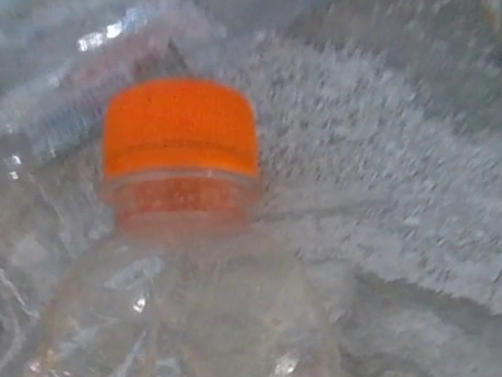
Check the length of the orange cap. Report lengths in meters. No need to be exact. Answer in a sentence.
The object referred to as the orange cap is roughly 0.03 meters long.

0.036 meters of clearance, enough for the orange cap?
Yes

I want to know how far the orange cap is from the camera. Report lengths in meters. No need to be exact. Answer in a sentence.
The depth of the orange cap is 0.10 meters.

